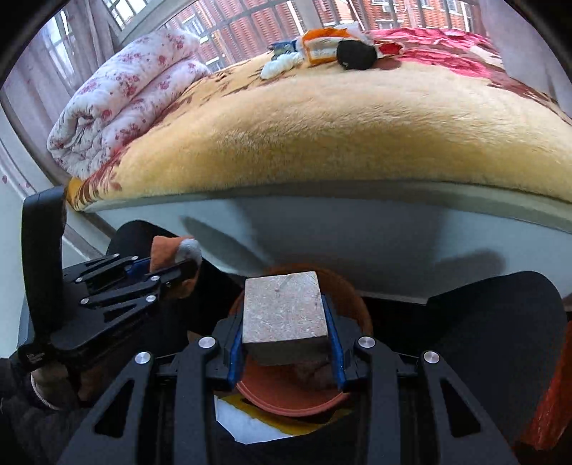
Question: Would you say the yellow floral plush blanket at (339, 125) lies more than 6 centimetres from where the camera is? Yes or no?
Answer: yes

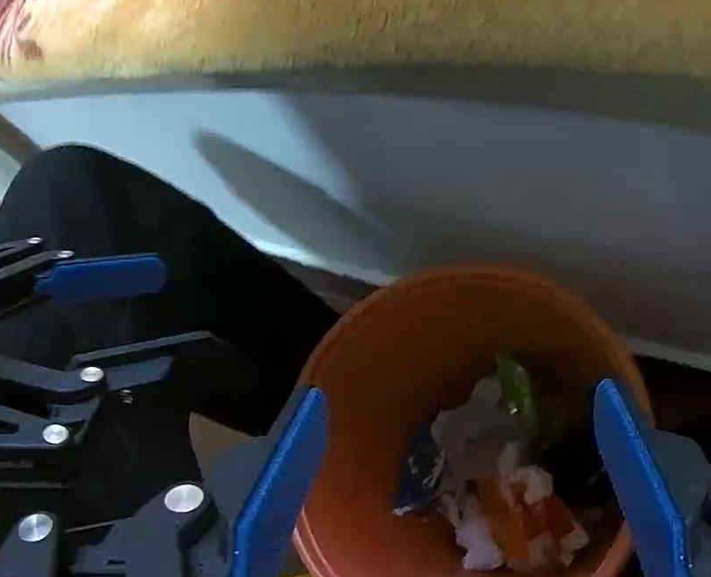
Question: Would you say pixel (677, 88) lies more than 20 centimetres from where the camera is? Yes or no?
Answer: no

